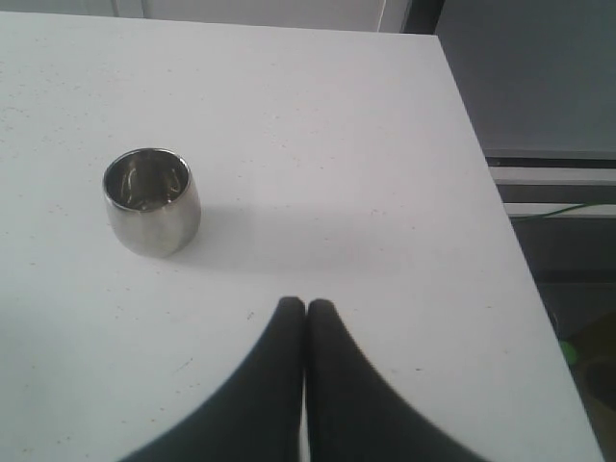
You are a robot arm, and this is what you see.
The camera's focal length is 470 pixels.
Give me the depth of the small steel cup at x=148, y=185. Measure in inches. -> Looks like 16.4 in.
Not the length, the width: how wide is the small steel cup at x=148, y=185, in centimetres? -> Close to 7.0 cm.
